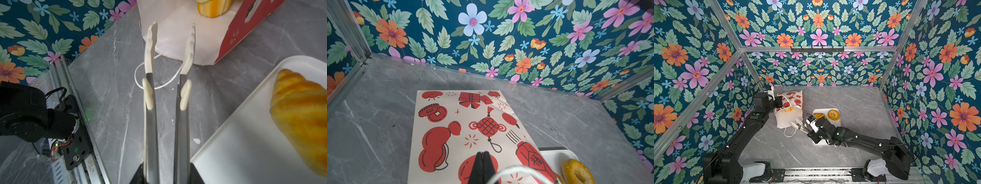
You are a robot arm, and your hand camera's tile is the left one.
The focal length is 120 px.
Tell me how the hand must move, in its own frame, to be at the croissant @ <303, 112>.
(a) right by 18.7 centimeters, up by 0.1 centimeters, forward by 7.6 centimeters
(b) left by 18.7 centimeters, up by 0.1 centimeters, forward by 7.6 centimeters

(a)

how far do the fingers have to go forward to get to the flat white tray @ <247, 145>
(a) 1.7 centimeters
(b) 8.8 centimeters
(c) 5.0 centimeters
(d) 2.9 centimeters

(b)

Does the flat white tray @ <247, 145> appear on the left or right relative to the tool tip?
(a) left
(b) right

(b)

